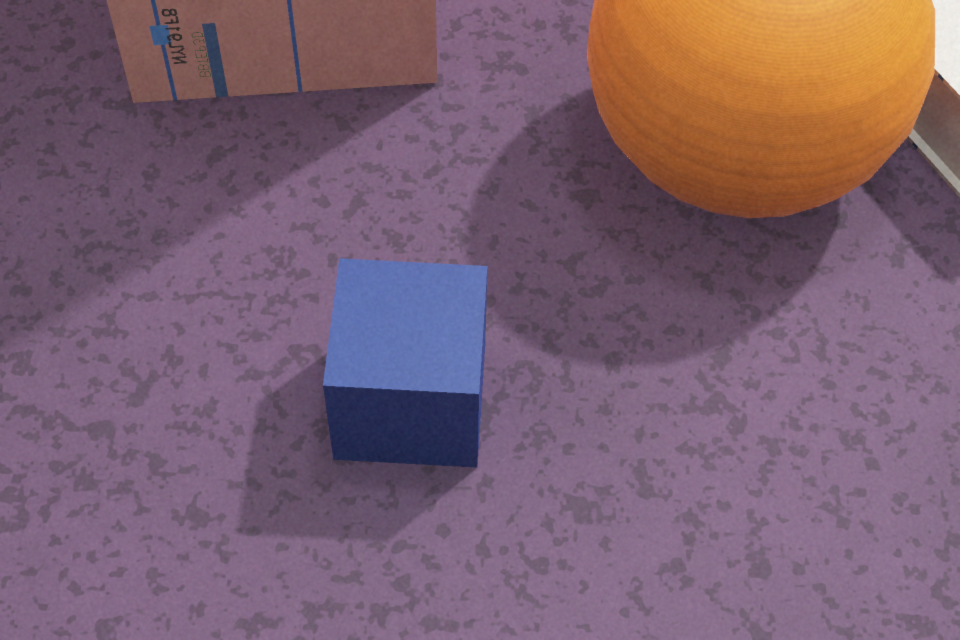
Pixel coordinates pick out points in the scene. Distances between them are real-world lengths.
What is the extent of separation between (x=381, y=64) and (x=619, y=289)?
0.069 m

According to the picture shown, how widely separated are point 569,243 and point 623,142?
0.025m

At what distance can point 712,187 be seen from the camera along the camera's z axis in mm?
282

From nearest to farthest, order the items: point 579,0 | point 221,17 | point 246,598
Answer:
point 246,598 → point 221,17 → point 579,0

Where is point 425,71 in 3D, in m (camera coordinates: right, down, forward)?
(-0.011, -0.051, 0.324)

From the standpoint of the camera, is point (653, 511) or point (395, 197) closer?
point (653, 511)

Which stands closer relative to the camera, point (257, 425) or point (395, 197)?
point (257, 425)

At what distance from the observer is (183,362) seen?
290mm

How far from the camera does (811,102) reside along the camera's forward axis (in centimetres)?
26.7

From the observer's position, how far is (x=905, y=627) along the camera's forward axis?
10.35 inches

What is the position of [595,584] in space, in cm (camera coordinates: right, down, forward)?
(2.0, 4.5, 26.7)

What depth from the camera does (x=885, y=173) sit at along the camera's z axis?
0.316 m

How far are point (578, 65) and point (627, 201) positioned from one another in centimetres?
3.7

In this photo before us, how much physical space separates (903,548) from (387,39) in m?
0.140

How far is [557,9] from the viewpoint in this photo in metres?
0.340

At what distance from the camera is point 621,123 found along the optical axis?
0.286m

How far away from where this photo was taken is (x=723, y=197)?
0.284m

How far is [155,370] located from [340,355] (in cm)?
4.6

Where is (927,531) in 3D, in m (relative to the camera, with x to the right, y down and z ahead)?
(0.078, 0.037, 0.273)

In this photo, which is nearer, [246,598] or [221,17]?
[246,598]

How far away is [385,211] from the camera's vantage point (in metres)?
0.310

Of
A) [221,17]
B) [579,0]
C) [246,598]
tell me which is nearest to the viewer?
[246,598]

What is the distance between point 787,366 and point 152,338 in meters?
0.118
